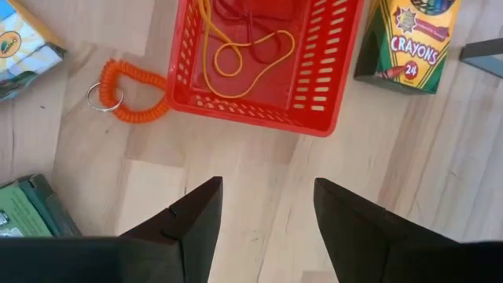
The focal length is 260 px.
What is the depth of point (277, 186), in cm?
23.8
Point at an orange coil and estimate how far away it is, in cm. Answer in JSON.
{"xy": [115, 67], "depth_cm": 17.9}
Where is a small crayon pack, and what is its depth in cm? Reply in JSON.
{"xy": [402, 58], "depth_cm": 21.9}
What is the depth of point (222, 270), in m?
0.237
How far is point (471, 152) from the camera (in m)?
0.298
